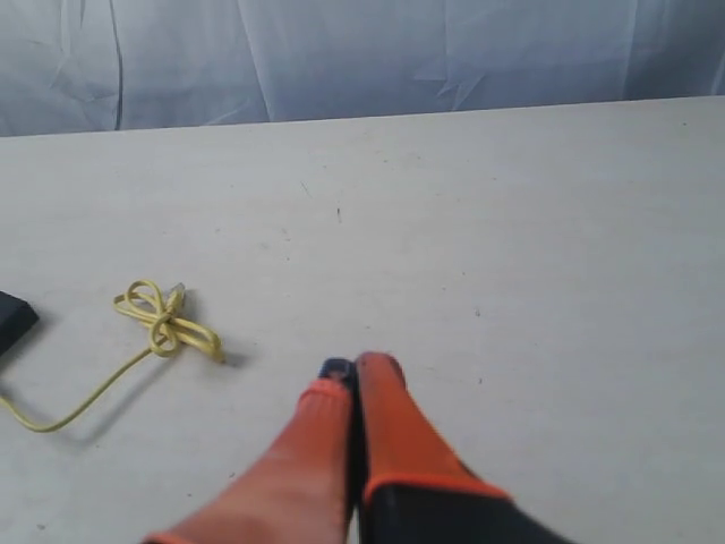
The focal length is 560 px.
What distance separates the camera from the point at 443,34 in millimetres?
694

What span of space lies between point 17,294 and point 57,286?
1.38 inches

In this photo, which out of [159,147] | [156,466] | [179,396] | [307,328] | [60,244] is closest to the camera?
[156,466]

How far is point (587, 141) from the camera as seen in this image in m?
0.620

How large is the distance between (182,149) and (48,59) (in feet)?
0.833

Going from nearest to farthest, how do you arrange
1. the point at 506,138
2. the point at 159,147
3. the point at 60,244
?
1. the point at 60,244
2. the point at 506,138
3. the point at 159,147

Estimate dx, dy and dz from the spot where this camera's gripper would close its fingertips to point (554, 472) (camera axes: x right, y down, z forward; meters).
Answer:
(0.124, 0.111, 0.239)

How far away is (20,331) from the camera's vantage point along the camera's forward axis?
1.556 ft

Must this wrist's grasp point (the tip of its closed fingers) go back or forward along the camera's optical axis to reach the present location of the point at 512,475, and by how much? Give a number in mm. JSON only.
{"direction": "forward", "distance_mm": 239}

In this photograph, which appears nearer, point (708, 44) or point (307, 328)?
point (307, 328)

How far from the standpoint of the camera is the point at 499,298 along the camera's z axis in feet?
1.527

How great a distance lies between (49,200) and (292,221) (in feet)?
0.927

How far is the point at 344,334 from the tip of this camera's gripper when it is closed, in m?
0.333

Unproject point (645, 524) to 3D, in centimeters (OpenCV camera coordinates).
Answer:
(16.8, 16.3, 33.3)

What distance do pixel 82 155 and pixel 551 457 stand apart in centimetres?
61.1

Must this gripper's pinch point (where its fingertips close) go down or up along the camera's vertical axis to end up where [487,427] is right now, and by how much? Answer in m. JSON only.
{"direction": "down", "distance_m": 0.091}

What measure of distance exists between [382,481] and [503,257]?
1.460ft

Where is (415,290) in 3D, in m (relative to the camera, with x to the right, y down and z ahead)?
(0.047, 0.037, 0.479)

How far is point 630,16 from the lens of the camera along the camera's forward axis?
66.6 cm

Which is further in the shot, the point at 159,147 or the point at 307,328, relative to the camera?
the point at 159,147

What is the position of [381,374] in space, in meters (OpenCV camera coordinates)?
(0.004, 0.024, 0.105)

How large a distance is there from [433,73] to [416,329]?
1.344 ft

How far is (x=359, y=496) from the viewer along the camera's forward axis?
10.4 centimetres

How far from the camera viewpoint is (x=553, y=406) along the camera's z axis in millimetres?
391

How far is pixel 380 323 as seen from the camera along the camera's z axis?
0.456 m

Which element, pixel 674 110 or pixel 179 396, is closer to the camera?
pixel 179 396

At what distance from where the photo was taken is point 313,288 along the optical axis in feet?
1.610
